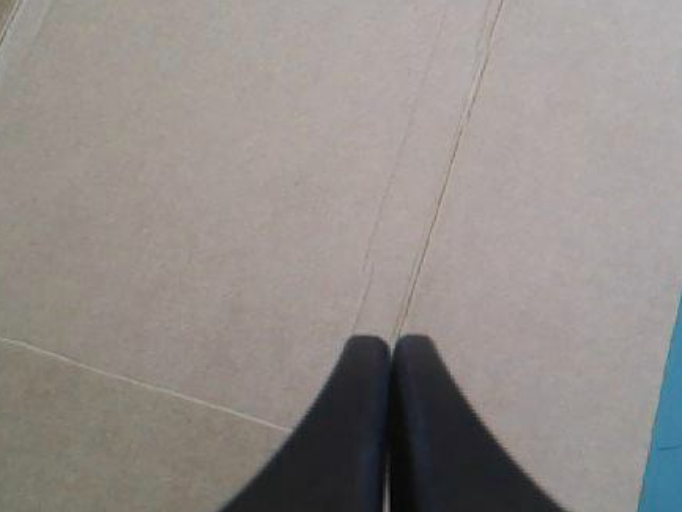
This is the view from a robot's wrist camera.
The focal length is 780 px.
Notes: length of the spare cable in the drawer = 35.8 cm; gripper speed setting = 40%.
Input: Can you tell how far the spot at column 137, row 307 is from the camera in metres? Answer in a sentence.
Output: I'd estimate 0.294 metres.
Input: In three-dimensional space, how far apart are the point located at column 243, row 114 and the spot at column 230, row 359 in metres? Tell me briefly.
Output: roughly 0.096 metres
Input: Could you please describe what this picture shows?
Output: Two dark gripper fingers reach in from the bottom edge over a creased, brownish cardboard-like surface, with a strip of blue along the right side.
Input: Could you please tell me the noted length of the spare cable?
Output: 35.8 cm
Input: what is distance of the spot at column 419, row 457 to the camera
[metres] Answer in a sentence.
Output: I'd estimate 0.087 metres.
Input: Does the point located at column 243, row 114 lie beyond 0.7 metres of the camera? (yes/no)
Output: no
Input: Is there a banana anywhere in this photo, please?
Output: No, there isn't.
